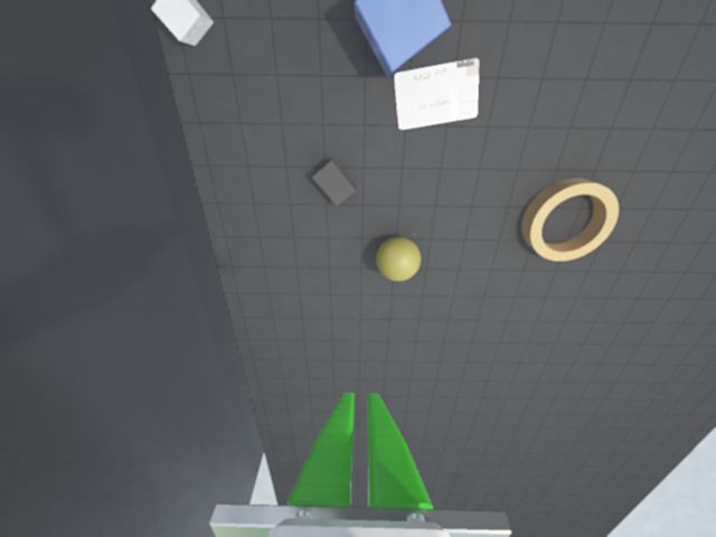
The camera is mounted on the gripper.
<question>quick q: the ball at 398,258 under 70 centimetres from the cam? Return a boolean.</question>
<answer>true</answer>
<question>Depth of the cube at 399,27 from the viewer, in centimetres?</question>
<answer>25.0</answer>
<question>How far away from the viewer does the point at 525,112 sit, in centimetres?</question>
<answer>33.1</answer>
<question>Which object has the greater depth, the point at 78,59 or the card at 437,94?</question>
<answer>point at 78,59</answer>
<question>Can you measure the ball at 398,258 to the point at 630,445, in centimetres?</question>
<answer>71.8</answer>
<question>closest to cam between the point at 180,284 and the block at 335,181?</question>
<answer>block at 335,181</answer>
